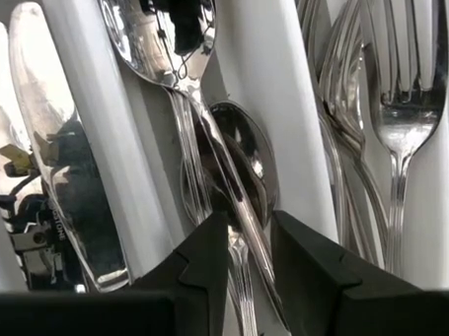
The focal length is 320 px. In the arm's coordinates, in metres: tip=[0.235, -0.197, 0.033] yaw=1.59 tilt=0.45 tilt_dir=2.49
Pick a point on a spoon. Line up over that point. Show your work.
Spoon: at (159, 38)
Where the gripper would land: (237, 222)
Gap right in the picture ≈ -0.030 m
Gap up in the picture ≈ 0.062 m
Picture right, in the arm's axes = (cos(yaw), sin(yaw)) = (cos(1.59), sin(1.59)) = (-0.019, 1.000)
Picture up, in the arm's axes = (-sin(yaw), cos(yaw)) = (-1.000, -0.019)
Move = gap right · picture right + gap up · picture up = -0.030 · (-0.019, 1.000) + 0.062 · (-1.000, -0.019) = (-0.061, -0.031) m
New position = tip + move = (0.235, -0.197) + (-0.061, -0.031) = (0.174, -0.228) m
Length of the move = √((-0.061)² + (-0.031)²) = 0.068 m
Already lined up (within 0.02 m)? 0.068 ≥ 0.02, so no
